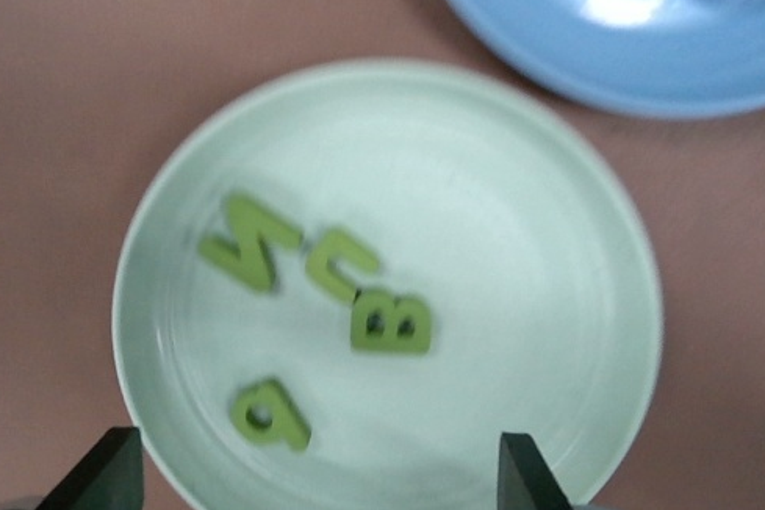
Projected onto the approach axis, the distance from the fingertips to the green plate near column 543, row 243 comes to 0.066 metres.
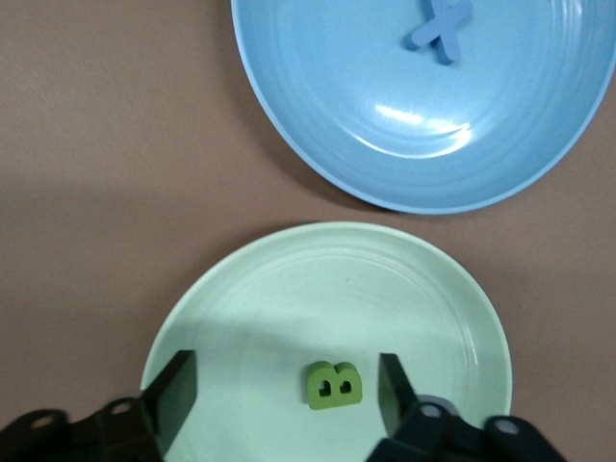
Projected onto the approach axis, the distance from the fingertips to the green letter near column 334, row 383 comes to 0.037 metres.
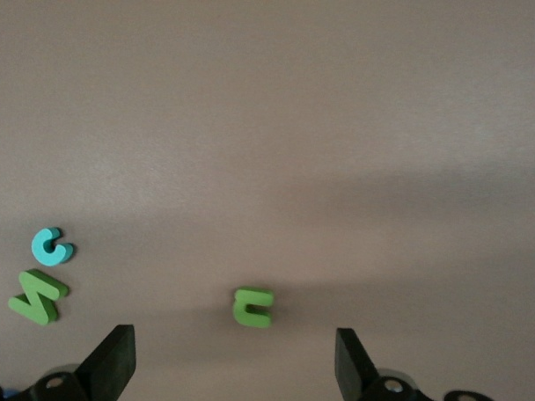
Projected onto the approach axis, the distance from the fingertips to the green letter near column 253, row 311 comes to 0.062 metres.
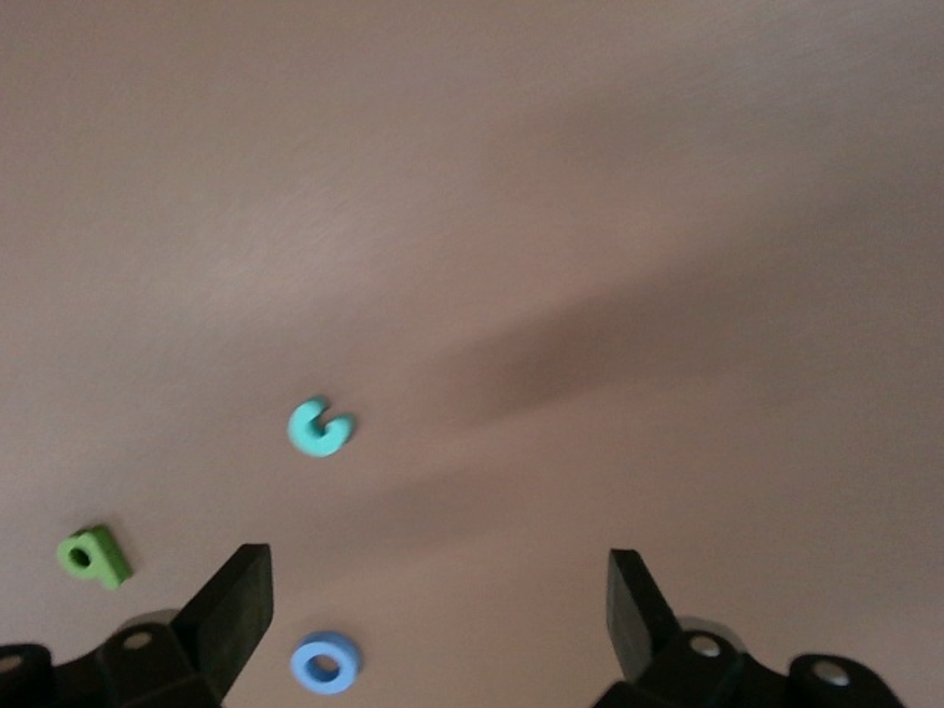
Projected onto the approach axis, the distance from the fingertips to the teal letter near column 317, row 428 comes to 0.102 metres.
